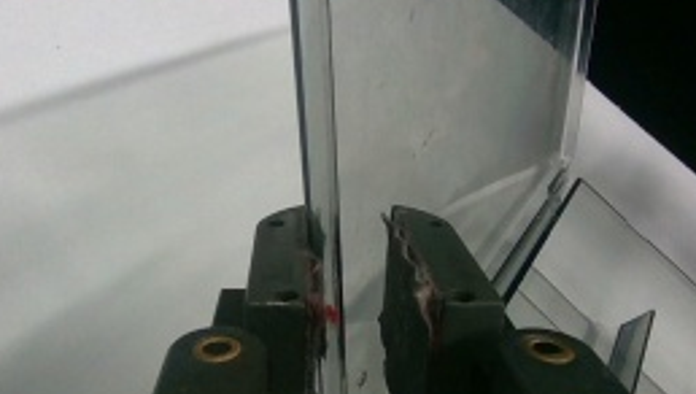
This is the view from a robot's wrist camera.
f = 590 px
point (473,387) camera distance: 8 cm.
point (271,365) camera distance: 8 cm.
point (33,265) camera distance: 15 cm.
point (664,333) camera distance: 25 cm.
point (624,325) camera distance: 25 cm.
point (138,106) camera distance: 21 cm.
